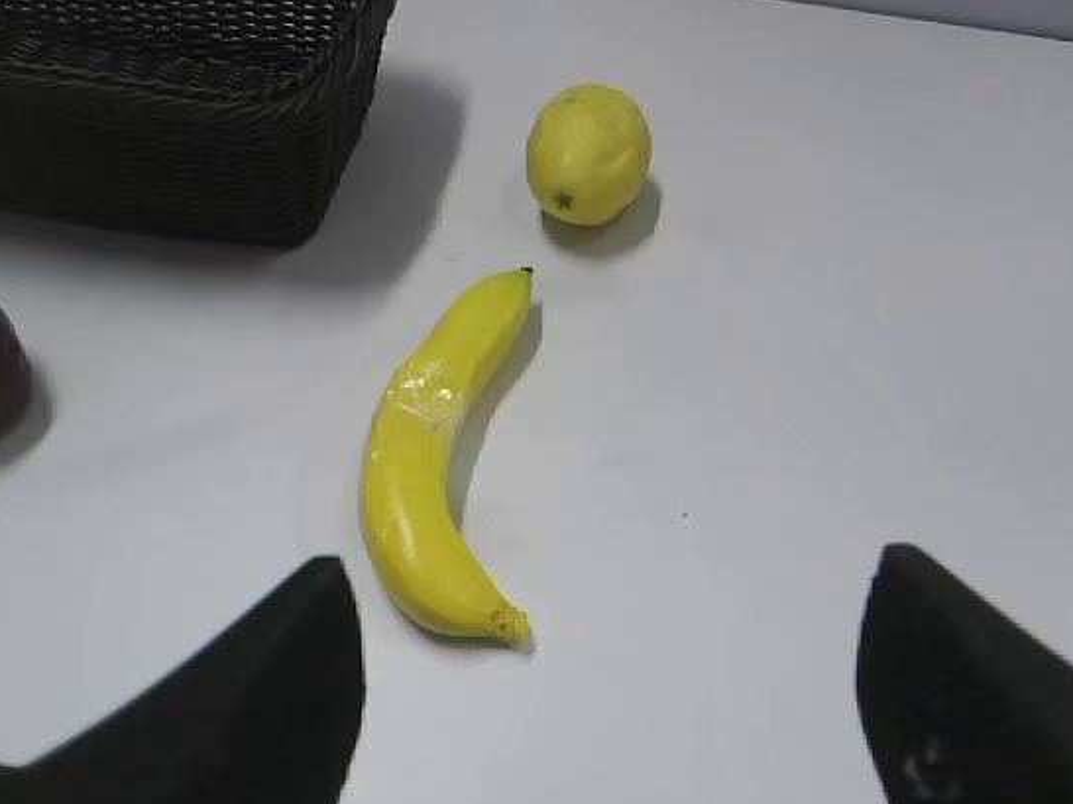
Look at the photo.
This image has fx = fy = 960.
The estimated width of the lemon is 0.060m.
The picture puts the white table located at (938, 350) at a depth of 0.443m.
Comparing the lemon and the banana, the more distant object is the lemon.
